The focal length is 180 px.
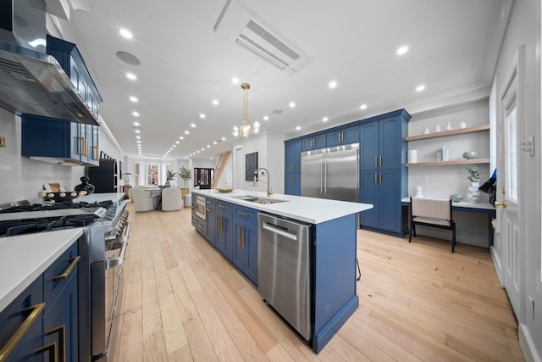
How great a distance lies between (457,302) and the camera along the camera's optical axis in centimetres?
169

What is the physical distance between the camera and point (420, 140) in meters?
3.65

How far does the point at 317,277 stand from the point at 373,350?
635 millimetres

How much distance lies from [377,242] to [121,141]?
9644mm

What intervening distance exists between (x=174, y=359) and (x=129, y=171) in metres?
15.0

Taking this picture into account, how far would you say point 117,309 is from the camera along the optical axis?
1.58 meters

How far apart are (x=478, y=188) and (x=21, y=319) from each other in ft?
15.3

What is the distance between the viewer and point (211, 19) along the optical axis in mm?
1735

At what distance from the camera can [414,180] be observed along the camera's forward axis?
373 centimetres

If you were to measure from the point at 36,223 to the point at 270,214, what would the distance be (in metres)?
1.42

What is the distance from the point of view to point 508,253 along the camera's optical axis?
171 centimetres

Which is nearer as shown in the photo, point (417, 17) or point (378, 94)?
point (417, 17)

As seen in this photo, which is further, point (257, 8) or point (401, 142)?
point (401, 142)

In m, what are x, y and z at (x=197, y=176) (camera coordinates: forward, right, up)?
(13.92, -5.70, 0.33)

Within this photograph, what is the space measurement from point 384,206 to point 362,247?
3.79ft

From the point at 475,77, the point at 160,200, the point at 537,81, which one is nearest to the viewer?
the point at 537,81

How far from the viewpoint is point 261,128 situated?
5527mm

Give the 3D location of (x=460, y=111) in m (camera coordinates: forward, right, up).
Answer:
(3.28, 3.47, 1.27)

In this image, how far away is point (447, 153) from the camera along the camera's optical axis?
329cm

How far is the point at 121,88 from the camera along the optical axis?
10.3ft

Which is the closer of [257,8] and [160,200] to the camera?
[257,8]

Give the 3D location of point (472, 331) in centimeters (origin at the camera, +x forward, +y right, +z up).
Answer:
(138, 155, -115)

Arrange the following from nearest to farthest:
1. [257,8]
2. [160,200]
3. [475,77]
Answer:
[257,8], [475,77], [160,200]
